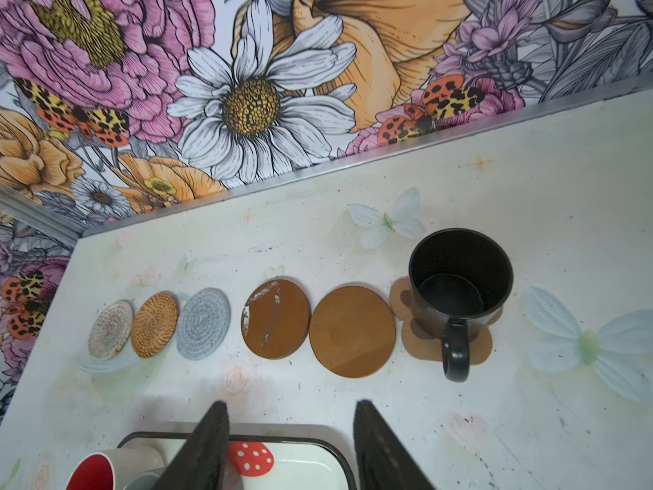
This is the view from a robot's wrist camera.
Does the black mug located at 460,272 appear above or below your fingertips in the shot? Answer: Above.
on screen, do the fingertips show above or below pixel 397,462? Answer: Above.
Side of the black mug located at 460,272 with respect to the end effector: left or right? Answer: Right.
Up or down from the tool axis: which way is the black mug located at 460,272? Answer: Down.
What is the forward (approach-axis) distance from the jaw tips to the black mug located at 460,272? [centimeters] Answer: Around 21.4 centimeters.
